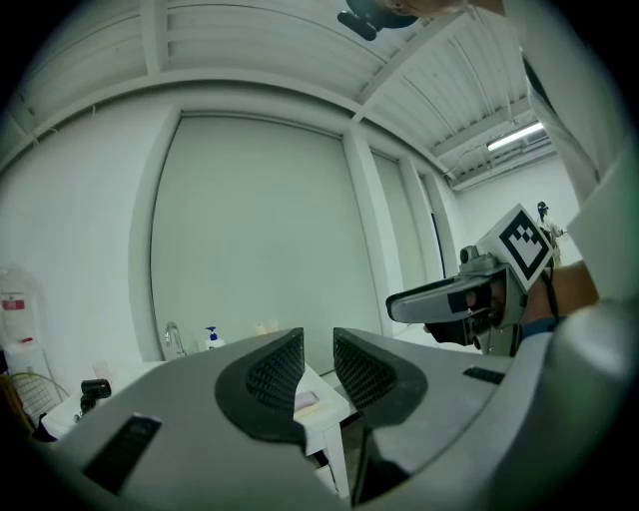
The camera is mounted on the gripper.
| depth of the spot at pixel (261, 156) | 3.3 ft |
| measured depth of the spot at pixel (340, 172) | 4.5 ft |
| depth of the spot at pixel (358, 219) | 4.4 ft |
| relative depth the spot at pixel (429, 187) wrt the spot at pixel (315, 307) | 4.1 ft |
